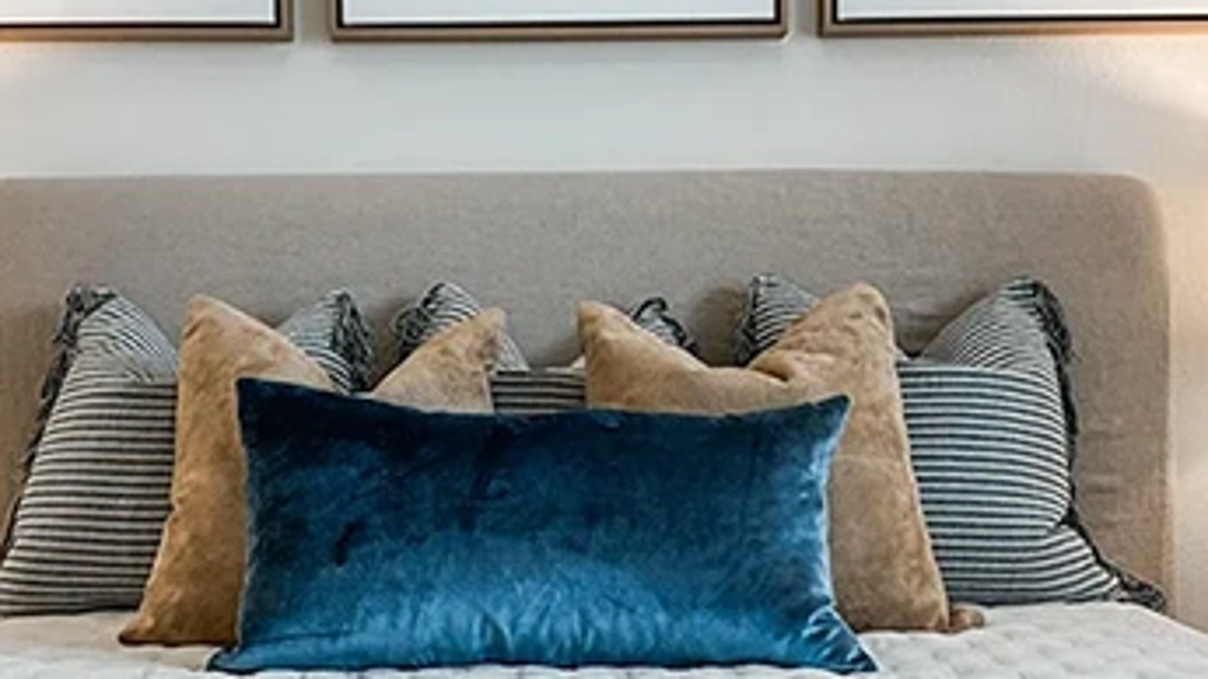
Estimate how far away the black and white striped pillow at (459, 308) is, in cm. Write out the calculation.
Opposite edges: (391, 338), (522, 351)
Physical span ≈ 18.6 cm
Apparent span = √((522 − 391)² + (351 − 338)²) = 132 px
Focal length ≈ 1670 px
Distance from the camera = focal length × physical span ÷ apparent span = 1670 × 18.6 ÷ 132 = 235.3 cm
